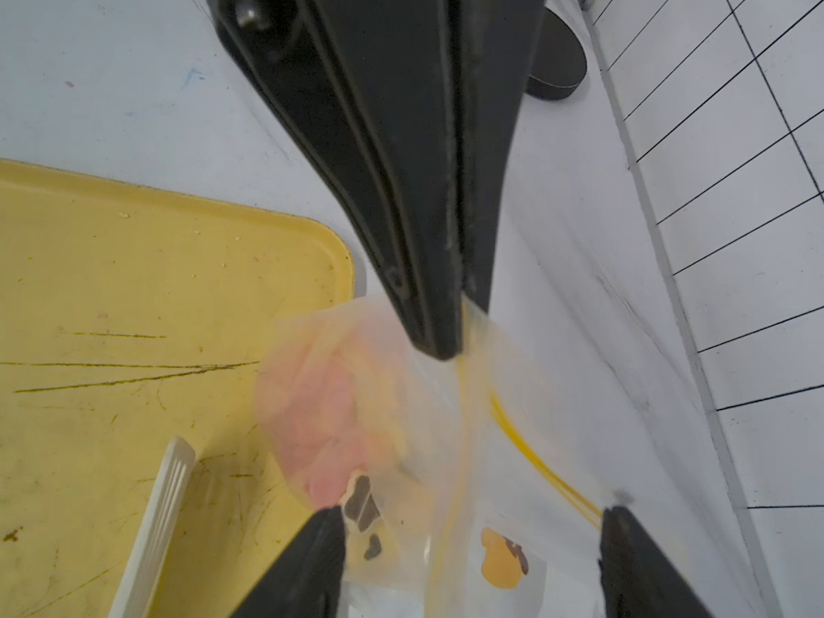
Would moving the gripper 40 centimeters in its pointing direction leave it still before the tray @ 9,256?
nope
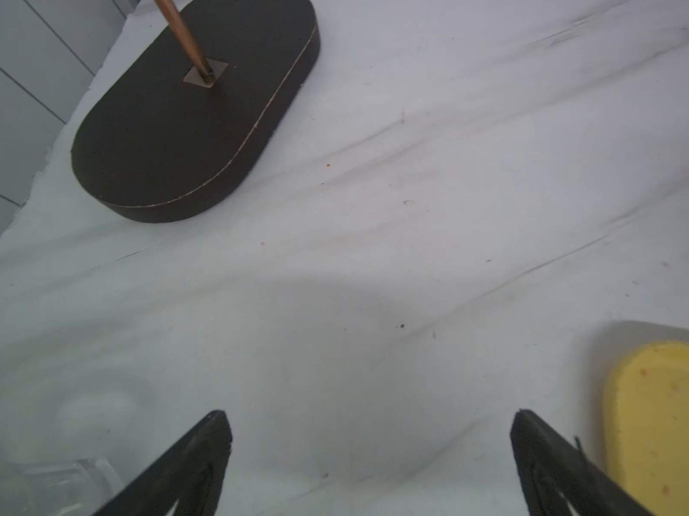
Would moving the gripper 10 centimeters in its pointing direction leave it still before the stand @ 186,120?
yep
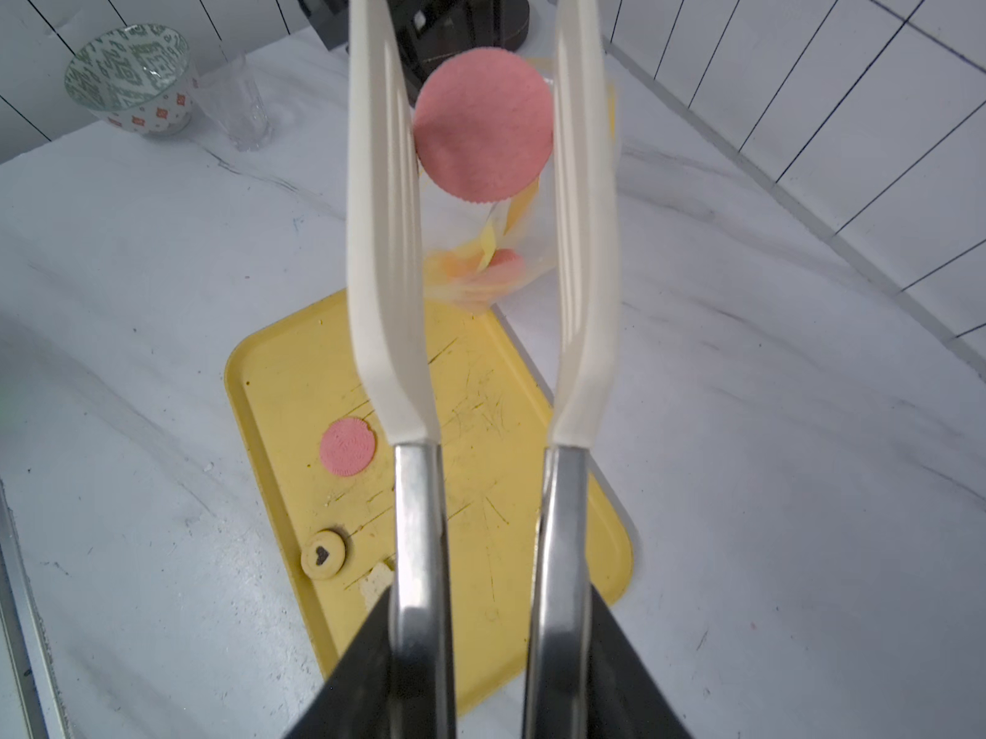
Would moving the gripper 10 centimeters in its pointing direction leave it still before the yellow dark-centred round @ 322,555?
yep
